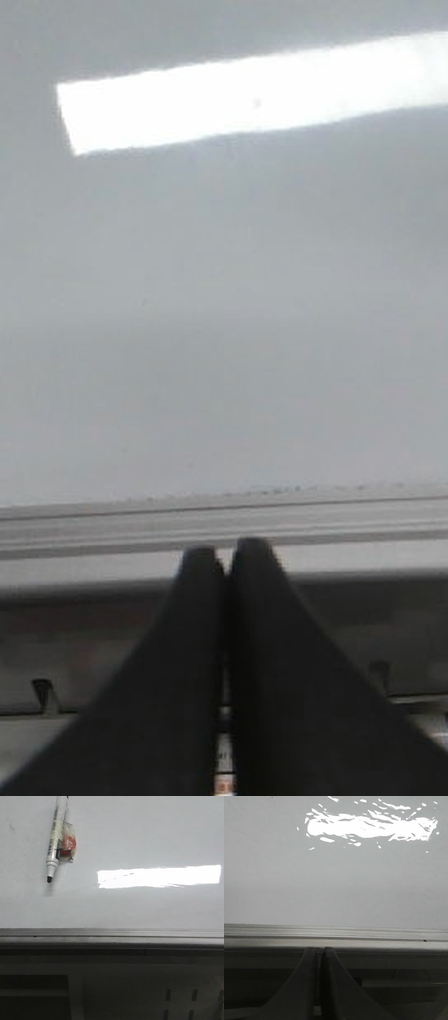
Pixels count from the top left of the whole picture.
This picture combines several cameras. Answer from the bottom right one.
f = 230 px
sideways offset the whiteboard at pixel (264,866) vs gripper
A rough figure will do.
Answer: My estimate is 0.04m left.
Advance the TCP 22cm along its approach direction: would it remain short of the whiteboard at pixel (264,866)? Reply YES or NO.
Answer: NO.
